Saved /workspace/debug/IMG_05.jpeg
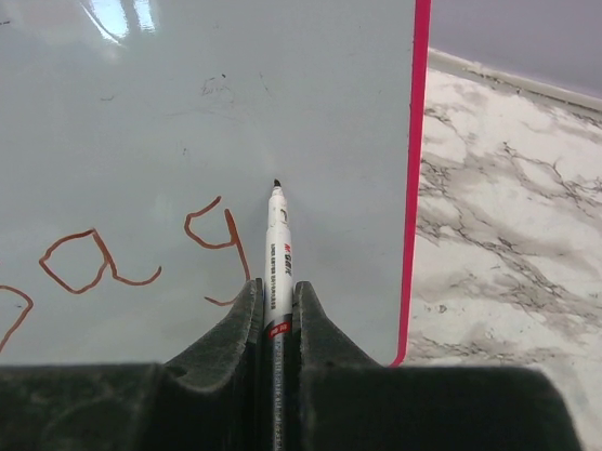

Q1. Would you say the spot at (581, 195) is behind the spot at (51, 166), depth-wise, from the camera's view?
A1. Yep

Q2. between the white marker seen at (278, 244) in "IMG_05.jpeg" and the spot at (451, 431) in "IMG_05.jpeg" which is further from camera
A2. The white marker seen at (278, 244) in "IMG_05.jpeg"

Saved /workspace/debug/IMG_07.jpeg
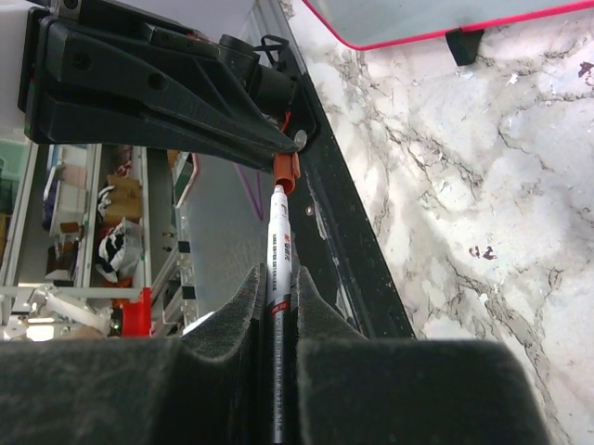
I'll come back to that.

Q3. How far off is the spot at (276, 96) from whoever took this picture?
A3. 49.9 cm

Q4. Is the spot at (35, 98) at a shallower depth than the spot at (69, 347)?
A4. Nope

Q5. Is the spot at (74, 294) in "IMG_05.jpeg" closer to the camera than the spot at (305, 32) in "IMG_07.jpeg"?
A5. Yep

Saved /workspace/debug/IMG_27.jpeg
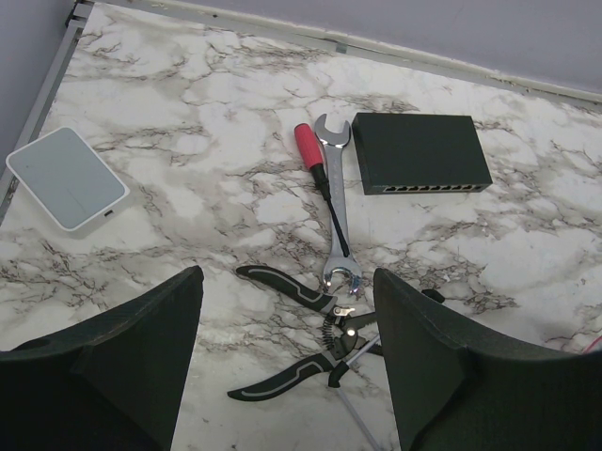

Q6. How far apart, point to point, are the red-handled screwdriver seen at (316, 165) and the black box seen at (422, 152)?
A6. 13.0 cm

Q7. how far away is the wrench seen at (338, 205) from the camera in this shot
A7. 41.3 cm

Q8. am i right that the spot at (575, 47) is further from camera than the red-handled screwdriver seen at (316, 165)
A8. Yep

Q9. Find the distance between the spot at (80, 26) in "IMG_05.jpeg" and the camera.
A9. 14.2 cm

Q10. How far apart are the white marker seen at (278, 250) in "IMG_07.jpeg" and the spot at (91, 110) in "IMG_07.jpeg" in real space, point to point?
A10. 11.3 cm

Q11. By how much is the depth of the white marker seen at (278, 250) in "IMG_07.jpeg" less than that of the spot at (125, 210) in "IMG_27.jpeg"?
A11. 22.4 cm

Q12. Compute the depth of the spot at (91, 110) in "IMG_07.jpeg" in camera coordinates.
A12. 17.0 cm

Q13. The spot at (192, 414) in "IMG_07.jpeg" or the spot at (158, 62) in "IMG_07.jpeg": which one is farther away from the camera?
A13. The spot at (158, 62) in "IMG_07.jpeg"

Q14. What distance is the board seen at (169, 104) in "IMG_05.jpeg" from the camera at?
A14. 16.4 cm

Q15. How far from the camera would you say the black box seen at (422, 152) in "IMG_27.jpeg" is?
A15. 44.0 cm

